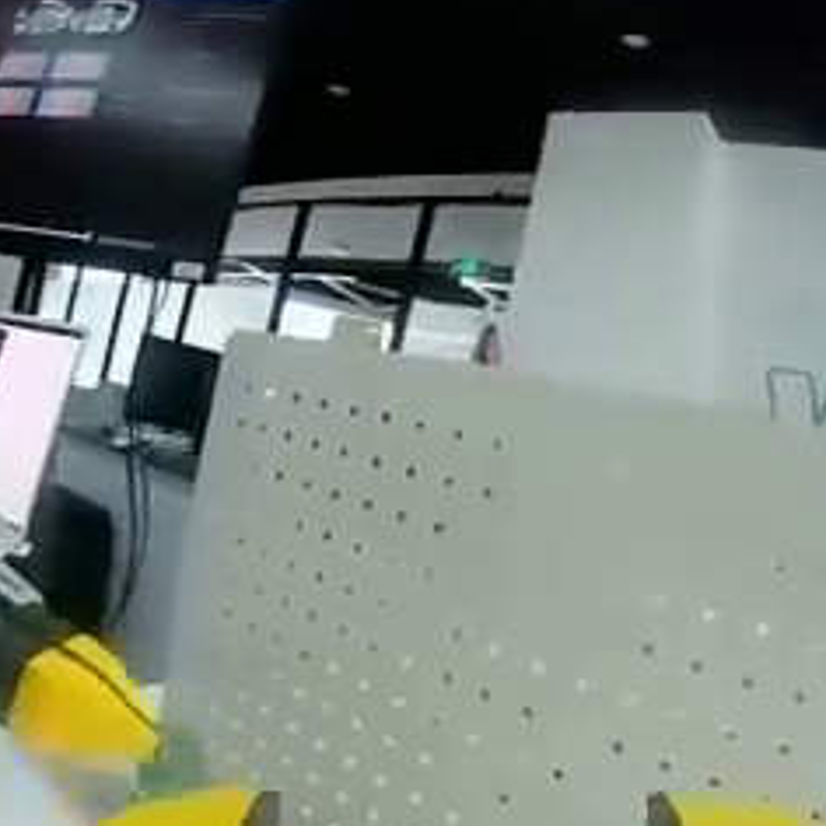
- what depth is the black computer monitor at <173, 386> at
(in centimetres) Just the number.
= 268.8
